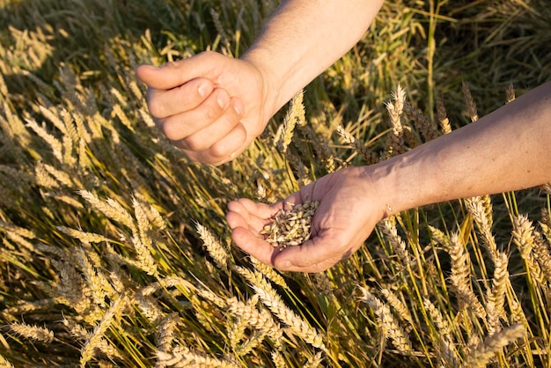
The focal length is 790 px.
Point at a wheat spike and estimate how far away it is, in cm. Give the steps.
Pixel: (282, 308)
Opposite edges: (235, 267), (324, 350)
Apparent span = √((324 - 235)² + (350 - 267)²) = 122 px
True span ≈ 12.0 cm
Depth = focal length · true span / apparent span = 790 · 12.0 / 122 = 77.7 cm
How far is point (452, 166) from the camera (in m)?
0.862
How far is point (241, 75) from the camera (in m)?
0.958
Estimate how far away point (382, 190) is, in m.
0.904
